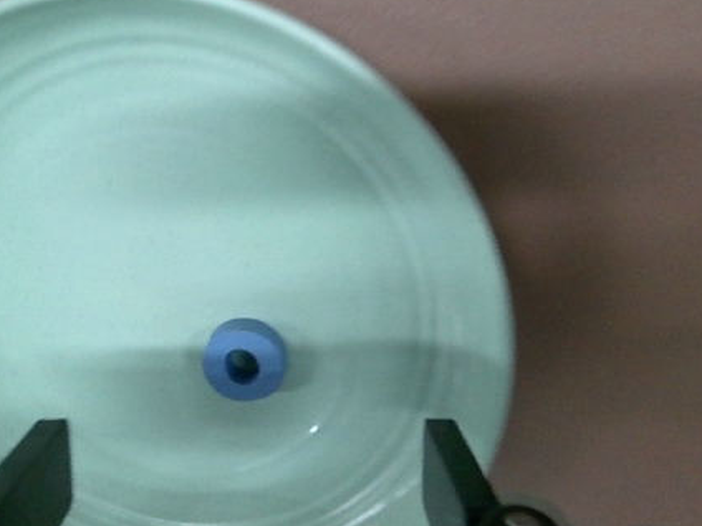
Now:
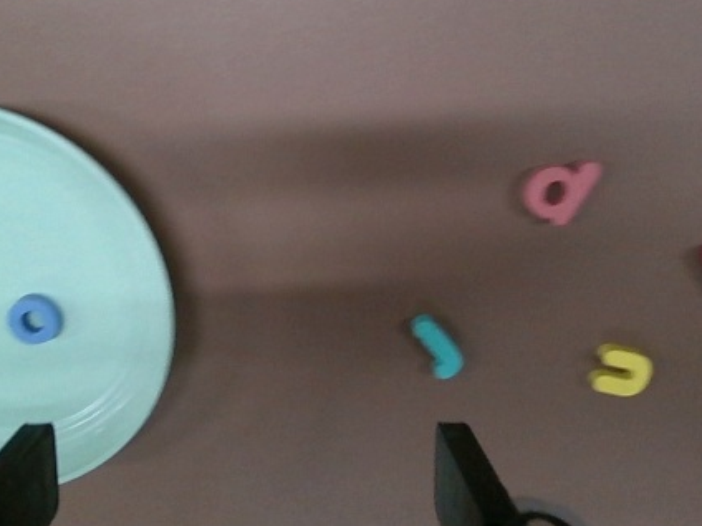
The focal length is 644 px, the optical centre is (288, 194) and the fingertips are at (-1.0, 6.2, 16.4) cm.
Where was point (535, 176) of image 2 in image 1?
out of view
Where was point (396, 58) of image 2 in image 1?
out of view
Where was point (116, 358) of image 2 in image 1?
[389, 424]
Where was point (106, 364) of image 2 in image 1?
[372, 433]
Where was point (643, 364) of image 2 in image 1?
out of view
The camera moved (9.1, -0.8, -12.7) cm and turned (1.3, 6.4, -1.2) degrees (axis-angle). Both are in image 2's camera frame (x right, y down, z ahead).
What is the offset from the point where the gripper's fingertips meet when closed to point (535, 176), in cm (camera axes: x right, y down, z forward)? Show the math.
In image 1: out of view, so can't triangulate
Depth ≈ 29.1 cm
Right of the camera = (x − centre x) × depth ÷ focal length = (535 − 288) × 29.1 ÷ 644 = 11.2 cm
Down from the camera = (y − centre y) × depth ÷ focal length = (176 − 194) × 29.1 ÷ 644 = -0.8 cm
Offset = (right, down, depth) − fingertips = (11.2, -0.8, 29.1) − (-1.0, 6.2, 16.4) = (12.2, -7.0, 12.7) cm
Between the fingers? no
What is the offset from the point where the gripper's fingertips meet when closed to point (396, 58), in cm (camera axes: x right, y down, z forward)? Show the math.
In image 1: out of view, so can't triangulate
Depth ≈ 28.5 cm
Right of the camera = (x − centre x) × depth ÷ focal length = (396 − 288) × 28.5 ÷ 644 = 4.8 cm
Down from the camera = (y − centre y) × depth ÷ focal length = (58 − 194) × 28.5 ÷ 644 = -6.0 cm
Offset = (right, down, depth) − fingertips = (4.8, -6.0, 28.5) − (-1.0, 6.2, 16.4) = (5.8, -12.2, 12.1) cm
Between the fingers? no
